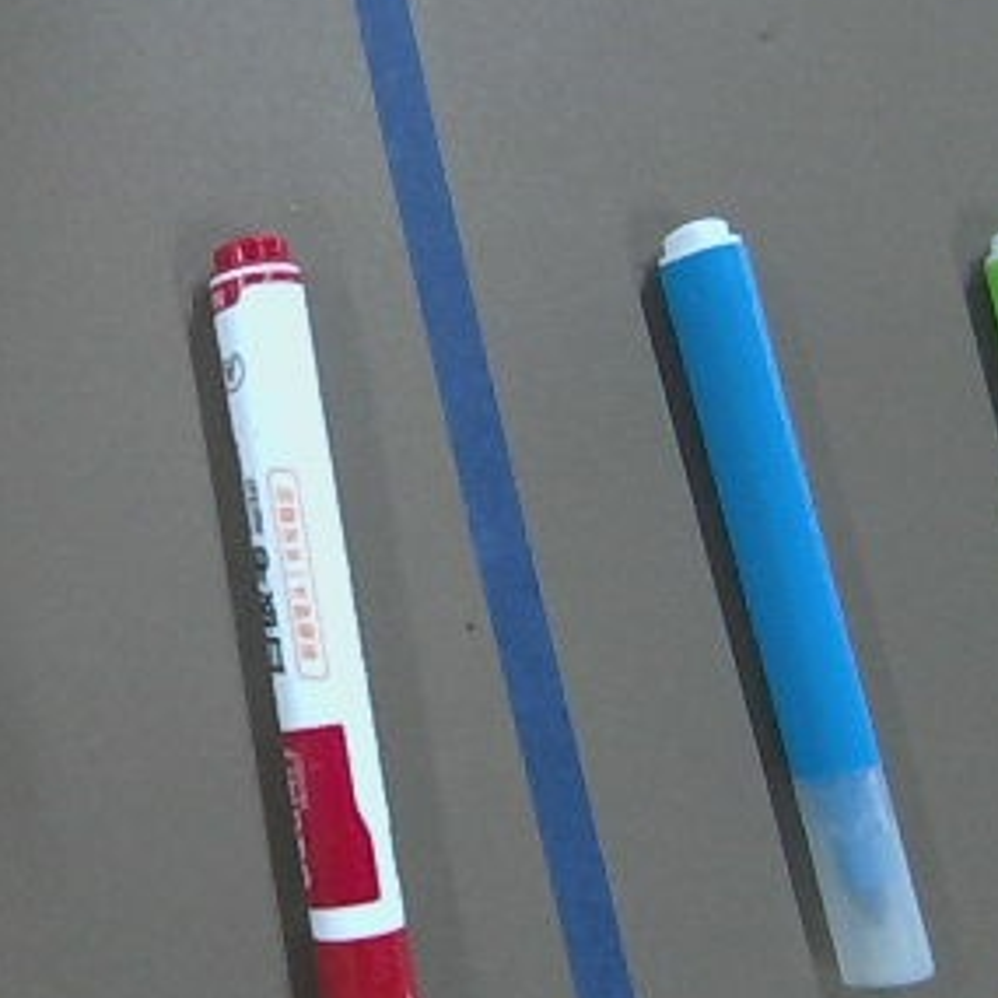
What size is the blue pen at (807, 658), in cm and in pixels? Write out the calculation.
Actual size ≈ 13.4 cm
Edge pixels: (694, 222), (892, 985)
Size in pixels = √((892 − 694)² + (985 − 222)²) = 788 px
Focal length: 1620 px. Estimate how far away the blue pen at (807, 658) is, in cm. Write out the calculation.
Depth = focal length × actual size ÷ size in pixels = 1620 × 13.4 ÷ 788 = 27.5 cm
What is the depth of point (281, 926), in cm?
26.5
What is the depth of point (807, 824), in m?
0.28
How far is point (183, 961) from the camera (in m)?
0.26
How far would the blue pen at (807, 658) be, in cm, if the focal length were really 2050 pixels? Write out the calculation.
Depth = focal length × actual size ÷ size in pixels = 2050 × 13.4 ÷ 788 = 34.9 cm
